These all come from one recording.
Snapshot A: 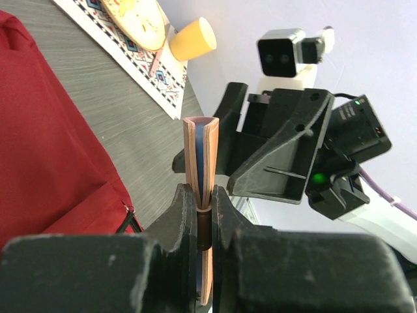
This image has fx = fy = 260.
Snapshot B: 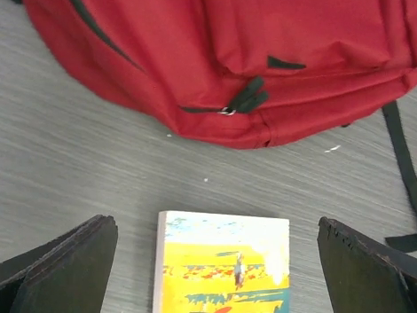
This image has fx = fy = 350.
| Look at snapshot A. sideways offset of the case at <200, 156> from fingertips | 0.1 centimetres left |
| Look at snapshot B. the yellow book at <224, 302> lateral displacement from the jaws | 0.3 centimetres right |
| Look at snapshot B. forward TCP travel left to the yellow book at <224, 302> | 2.7 centimetres |
